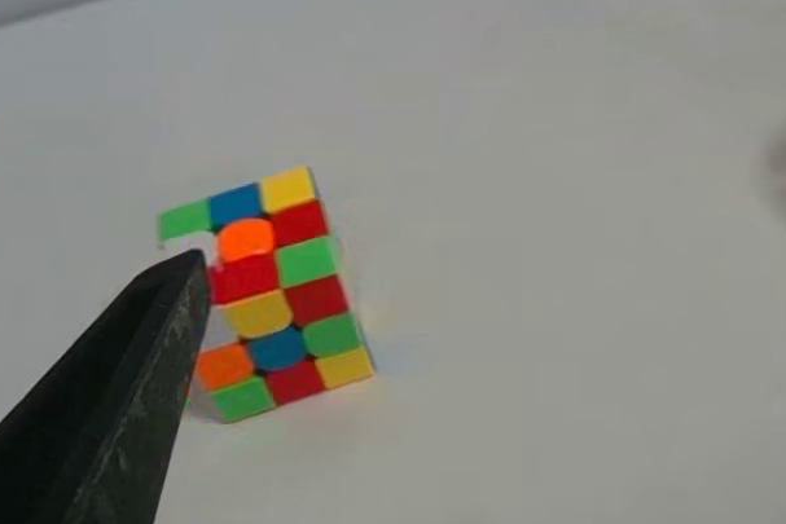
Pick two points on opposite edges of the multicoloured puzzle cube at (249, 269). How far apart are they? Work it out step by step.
Real span ~ 7.5 cm
Edges: (224, 191), (292, 400)
Apparent span = sqrt((292 - 224)**2 + (400 - 191)**2) = 220 px
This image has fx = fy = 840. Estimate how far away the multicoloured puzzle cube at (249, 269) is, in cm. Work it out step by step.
Distance from the camera = focal length * real span / apparent span = 840 * 7.5 / 220 = 28.6 cm
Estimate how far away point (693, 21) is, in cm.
42.1
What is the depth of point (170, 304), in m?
0.108
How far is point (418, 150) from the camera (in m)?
0.384
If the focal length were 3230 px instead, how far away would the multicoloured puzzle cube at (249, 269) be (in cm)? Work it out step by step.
Distance from the camera = focal length * real span / apparent span = 3230 * 7.5 / 220 = 110.1 cm
